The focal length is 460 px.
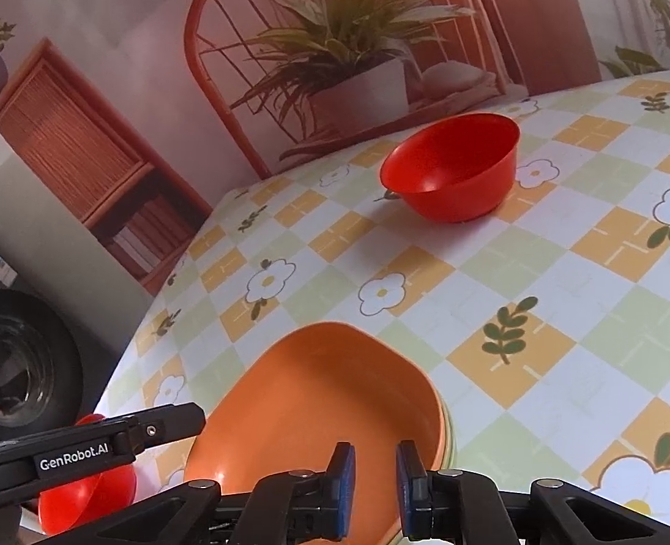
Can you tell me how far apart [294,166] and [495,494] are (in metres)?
0.697

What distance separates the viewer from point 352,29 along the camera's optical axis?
56.0 cm

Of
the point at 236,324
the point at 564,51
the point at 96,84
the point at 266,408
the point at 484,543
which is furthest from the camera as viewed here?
the point at 96,84

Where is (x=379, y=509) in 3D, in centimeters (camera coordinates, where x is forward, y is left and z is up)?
(21.3, -2.1, -12.1)

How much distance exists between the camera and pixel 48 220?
117.2cm

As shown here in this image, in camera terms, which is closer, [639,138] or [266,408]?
[266,408]

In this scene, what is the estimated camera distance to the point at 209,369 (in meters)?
0.397

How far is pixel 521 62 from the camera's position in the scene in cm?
55.9

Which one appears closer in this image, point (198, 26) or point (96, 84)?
point (198, 26)

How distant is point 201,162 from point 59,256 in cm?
84.9

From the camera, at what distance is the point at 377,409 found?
0.246m

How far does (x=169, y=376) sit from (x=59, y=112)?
514 mm

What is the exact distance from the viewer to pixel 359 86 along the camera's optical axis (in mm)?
623

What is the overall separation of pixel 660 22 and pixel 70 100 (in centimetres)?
87.9

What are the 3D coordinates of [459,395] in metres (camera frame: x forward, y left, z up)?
(0.246, -0.070, -0.069)

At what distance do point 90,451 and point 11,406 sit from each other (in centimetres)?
141.7

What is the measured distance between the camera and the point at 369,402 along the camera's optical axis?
251mm

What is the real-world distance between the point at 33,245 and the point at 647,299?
1.527 meters

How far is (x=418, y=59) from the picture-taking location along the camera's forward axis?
585 millimetres

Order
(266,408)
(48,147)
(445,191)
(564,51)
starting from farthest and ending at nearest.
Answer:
(48,147)
(564,51)
(445,191)
(266,408)

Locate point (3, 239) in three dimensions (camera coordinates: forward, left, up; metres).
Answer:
(1.204, 1.077, 0.153)

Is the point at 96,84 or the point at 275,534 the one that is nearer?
the point at 275,534

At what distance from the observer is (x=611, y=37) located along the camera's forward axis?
488 mm
